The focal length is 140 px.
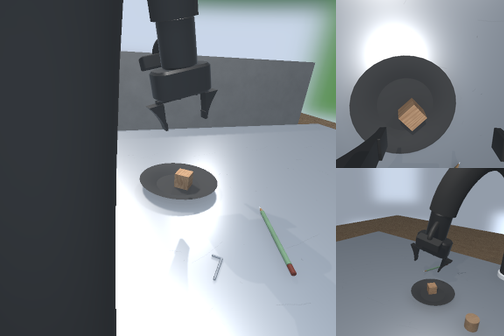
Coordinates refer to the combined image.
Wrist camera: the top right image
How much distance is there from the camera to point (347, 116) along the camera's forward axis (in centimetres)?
21.8

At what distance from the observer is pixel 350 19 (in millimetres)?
188

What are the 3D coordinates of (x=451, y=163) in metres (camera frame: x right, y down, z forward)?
(0.060, 0.153, 0.274)

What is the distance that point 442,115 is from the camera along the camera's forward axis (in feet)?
0.759

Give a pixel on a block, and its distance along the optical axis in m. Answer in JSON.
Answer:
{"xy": [411, 114], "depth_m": 0.199}

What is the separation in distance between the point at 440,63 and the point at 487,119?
0.462 feet

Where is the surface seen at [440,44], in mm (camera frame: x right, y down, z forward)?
(31, -59, 214)

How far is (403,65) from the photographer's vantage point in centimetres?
20.0

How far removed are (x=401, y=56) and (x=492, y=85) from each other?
6.51 inches

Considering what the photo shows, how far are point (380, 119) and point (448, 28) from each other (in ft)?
0.566

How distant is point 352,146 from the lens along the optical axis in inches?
9.12

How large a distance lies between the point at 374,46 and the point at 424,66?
0.242ft

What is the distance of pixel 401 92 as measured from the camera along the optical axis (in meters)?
0.219

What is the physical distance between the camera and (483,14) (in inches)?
8.40

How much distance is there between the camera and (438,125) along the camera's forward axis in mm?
234

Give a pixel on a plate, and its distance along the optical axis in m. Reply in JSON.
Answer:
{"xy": [393, 92], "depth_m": 0.217}
